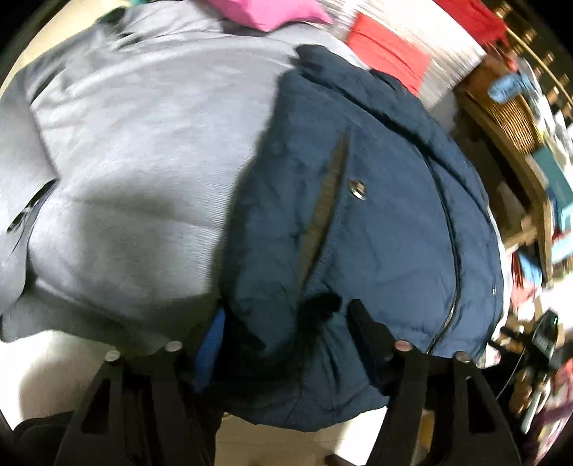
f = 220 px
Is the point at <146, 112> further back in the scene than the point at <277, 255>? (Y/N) Y
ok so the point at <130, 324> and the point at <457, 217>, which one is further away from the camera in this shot The point at <457, 217> is deeper.
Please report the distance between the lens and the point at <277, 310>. Roughly 10.3 cm.
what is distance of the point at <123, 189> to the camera Its depth is about 10.6 cm.
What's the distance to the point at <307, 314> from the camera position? About 11.2 cm from the camera.
